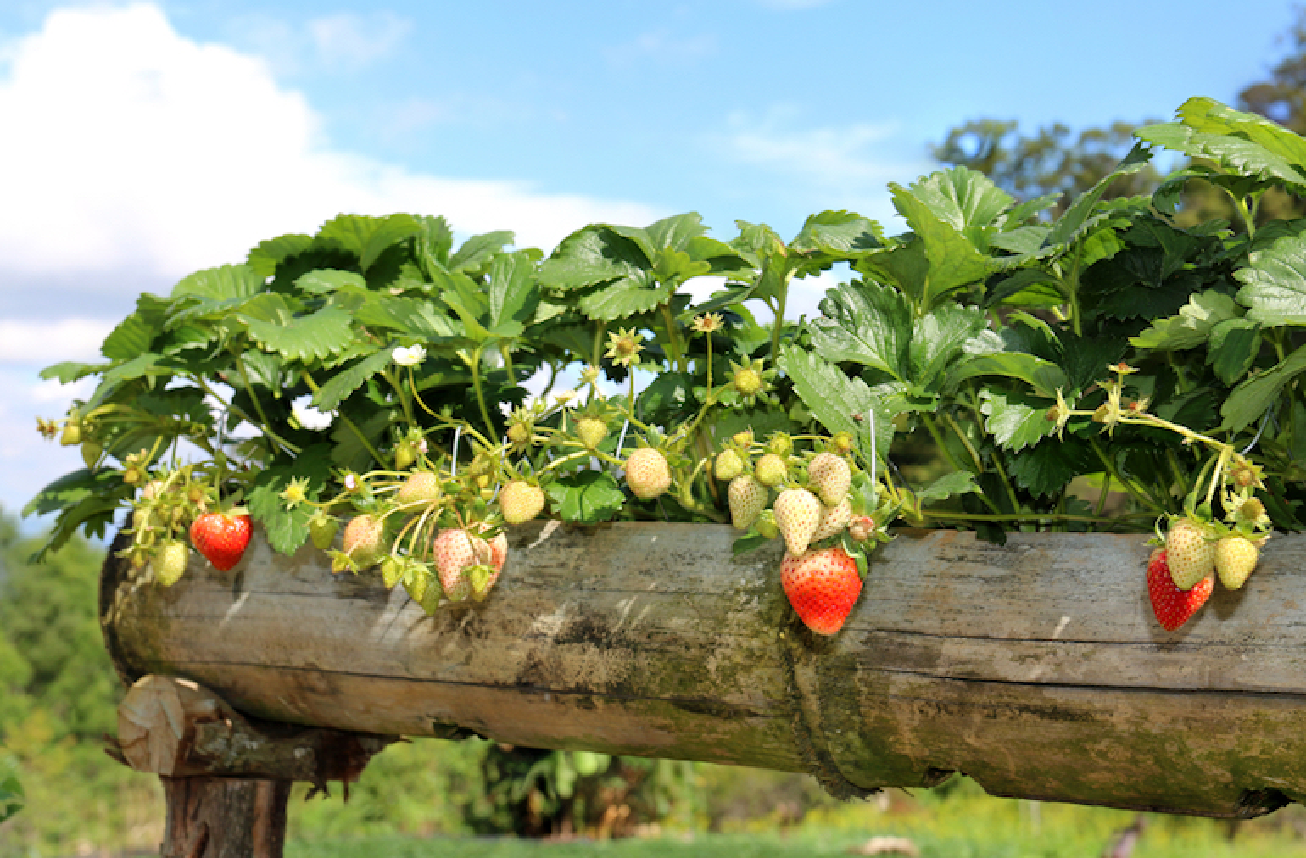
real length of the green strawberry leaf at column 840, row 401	69 mm.
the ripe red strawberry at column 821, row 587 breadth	34 mm.
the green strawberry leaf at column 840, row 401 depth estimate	715 mm.
